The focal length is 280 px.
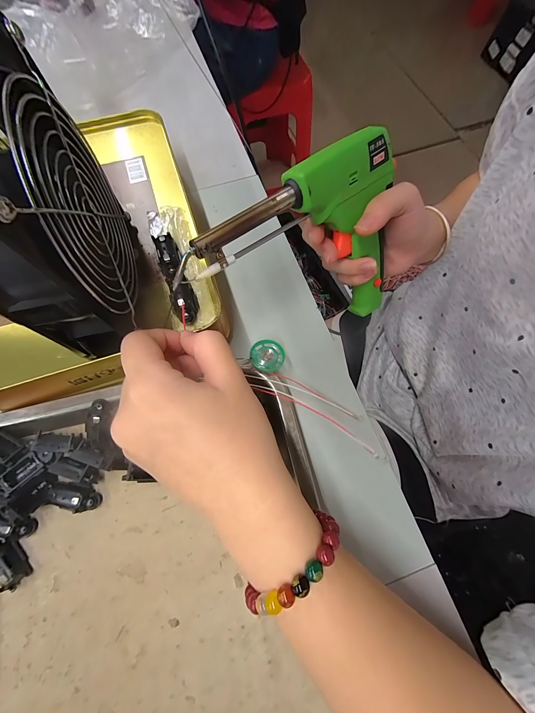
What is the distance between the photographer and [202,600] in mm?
191

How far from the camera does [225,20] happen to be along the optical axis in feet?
2.04

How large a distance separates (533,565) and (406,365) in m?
0.62

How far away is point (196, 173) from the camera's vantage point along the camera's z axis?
31.5cm

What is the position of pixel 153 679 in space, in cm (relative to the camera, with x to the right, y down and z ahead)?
(-7.2, 20.6, 17.8)

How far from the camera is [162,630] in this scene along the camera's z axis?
7.34 inches

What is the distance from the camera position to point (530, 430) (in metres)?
0.21

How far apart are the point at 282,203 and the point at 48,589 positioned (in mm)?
311

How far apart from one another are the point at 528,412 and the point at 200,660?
29.0cm

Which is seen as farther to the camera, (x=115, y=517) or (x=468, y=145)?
(x=468, y=145)

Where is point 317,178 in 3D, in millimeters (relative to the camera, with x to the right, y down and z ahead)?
(34, -119, 187)

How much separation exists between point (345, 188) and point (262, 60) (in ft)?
2.74

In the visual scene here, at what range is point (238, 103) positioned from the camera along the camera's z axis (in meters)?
0.78

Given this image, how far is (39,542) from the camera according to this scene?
20.2 centimetres

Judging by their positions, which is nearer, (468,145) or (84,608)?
(84,608)

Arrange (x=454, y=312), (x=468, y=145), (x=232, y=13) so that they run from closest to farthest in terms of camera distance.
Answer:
(x=454, y=312) < (x=232, y=13) < (x=468, y=145)

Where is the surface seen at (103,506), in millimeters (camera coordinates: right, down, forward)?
(-123, 112, 210)

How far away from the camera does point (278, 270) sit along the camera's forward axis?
0.900 ft

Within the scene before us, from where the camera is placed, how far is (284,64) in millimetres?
792

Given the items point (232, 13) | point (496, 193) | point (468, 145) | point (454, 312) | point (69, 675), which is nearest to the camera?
point (69, 675)

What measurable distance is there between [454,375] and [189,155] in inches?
15.04

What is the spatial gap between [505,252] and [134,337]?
0.27m

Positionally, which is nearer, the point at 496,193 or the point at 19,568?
the point at 19,568
